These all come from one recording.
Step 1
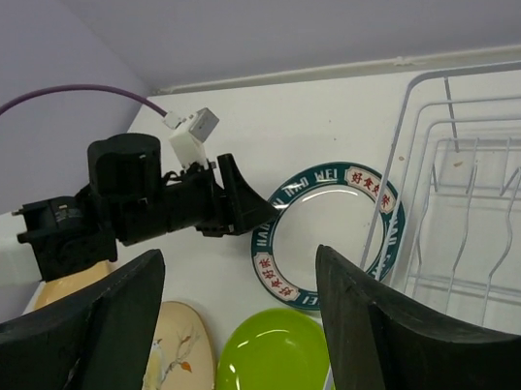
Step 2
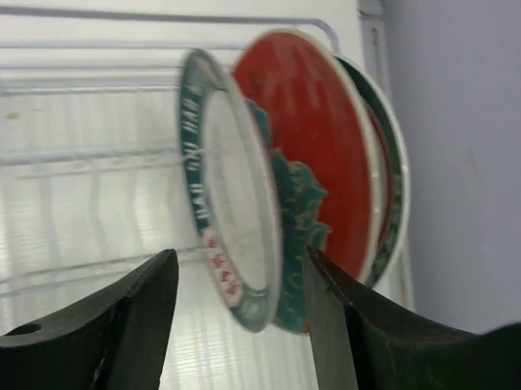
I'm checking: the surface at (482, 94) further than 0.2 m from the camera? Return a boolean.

true

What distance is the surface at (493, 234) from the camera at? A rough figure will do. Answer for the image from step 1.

0.39 m

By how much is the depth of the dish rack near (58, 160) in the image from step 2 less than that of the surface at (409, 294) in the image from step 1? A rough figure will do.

0.06 m

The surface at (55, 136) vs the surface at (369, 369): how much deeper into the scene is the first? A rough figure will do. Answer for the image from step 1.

0.72 m

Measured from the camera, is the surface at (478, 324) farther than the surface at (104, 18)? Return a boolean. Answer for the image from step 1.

false

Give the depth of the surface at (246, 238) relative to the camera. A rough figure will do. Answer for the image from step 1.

0.56 m

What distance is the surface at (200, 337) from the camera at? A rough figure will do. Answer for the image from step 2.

0.37 m

